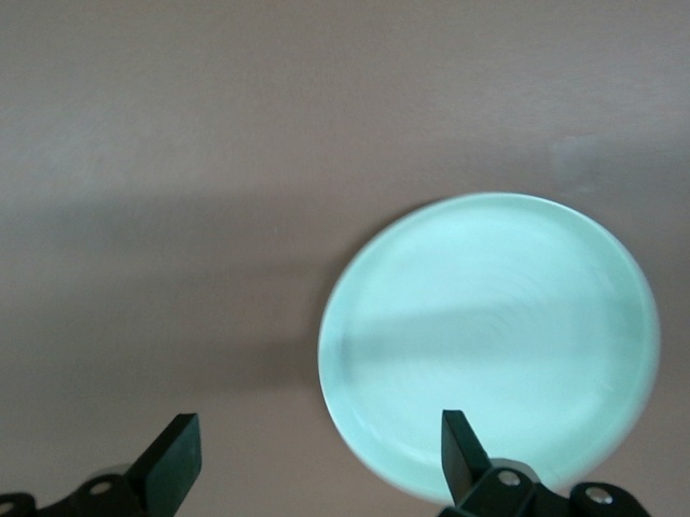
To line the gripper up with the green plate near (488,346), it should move 0.09 m to the right and 0.01 m up.
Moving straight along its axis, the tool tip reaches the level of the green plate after 0.08 m.
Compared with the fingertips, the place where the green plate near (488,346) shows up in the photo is higher.
